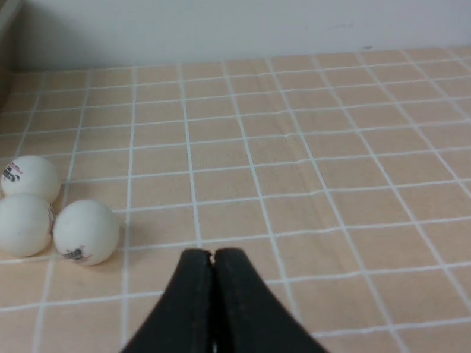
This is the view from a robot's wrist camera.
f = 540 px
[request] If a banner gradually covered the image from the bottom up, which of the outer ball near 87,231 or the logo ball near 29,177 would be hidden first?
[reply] the outer ball
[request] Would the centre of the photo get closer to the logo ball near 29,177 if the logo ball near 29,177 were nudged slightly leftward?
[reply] no
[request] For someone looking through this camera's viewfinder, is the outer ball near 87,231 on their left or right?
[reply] left
